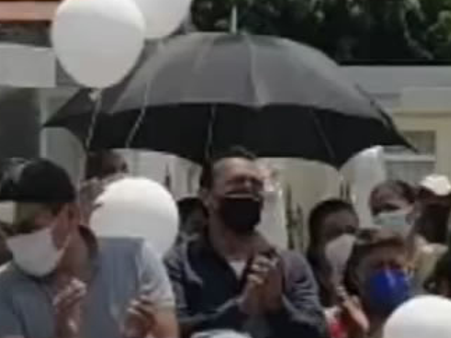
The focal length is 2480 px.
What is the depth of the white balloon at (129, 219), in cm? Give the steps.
Opposite edges: (93, 201), (179, 230)
True size: about 27.5 cm
Size in pixels = sqrt((179 - 93)^2 + (230 - 201)^2) = 91 px
Distance from the camera = focal length * true size / size in pixels = 2480 * 27.5 / 91 = 749.5 cm
